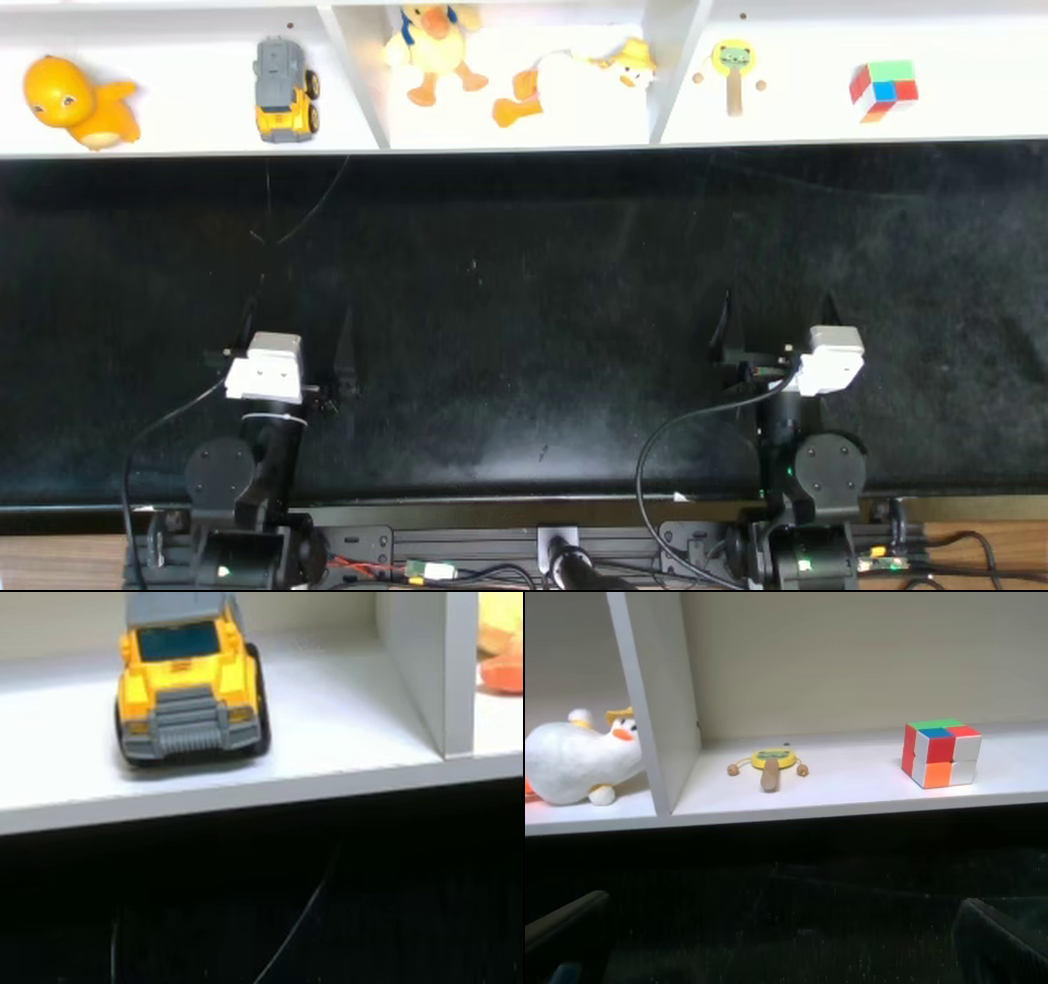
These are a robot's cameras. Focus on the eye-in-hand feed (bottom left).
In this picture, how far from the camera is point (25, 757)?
34.3 cm.
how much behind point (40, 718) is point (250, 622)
8.1 cm.
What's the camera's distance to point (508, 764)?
29.4 cm.
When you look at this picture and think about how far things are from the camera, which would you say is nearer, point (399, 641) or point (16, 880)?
Point (399, 641).
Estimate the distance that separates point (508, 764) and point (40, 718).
23.4 cm.
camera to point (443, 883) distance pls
37.0 cm.
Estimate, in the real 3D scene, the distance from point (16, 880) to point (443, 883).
24.3 cm.
